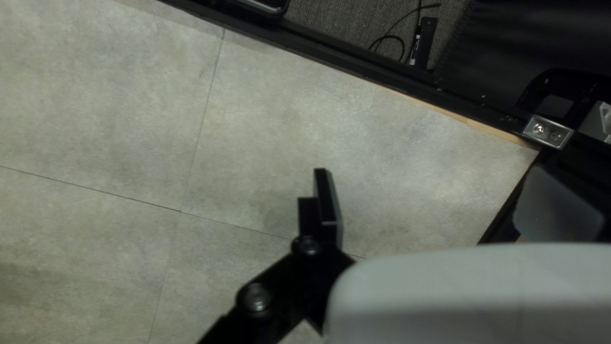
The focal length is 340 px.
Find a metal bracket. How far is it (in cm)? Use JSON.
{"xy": [544, 130], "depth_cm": 30.4}
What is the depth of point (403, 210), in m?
0.337
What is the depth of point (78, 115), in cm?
27.7
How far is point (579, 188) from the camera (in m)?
0.125
